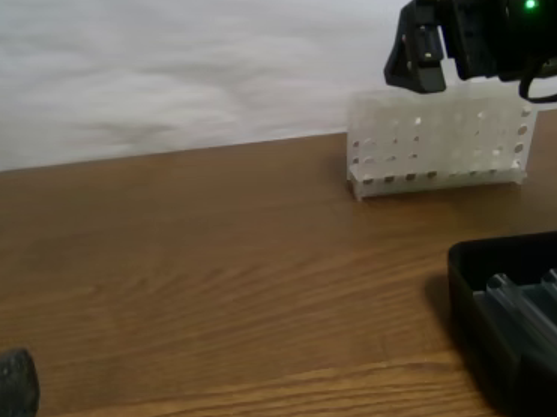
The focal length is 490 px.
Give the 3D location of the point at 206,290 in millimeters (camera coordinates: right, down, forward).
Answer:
(-57, 65, 388)

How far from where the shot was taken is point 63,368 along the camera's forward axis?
0.325 metres

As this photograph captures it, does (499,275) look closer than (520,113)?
Yes

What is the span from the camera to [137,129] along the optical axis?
611 millimetres

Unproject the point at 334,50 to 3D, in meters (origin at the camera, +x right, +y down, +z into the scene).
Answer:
(0.068, -0.195, 0.594)

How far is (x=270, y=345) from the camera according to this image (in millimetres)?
334

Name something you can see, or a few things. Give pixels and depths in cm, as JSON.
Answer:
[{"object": "plain white backdrop", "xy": [71, 36], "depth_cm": 54.2}]

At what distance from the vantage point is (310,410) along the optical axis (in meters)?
0.289

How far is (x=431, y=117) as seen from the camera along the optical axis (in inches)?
18.31

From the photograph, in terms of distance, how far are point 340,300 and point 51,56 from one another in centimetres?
43.2

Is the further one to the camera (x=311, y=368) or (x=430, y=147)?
(x=430, y=147)

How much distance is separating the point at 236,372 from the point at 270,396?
3.0cm

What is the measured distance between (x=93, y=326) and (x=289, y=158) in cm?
31.3

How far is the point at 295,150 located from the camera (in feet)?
1.989

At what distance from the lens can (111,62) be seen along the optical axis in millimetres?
563

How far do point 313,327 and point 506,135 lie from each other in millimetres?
290

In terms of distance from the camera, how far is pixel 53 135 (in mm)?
598

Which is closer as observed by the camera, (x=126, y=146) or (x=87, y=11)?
(x=87, y=11)
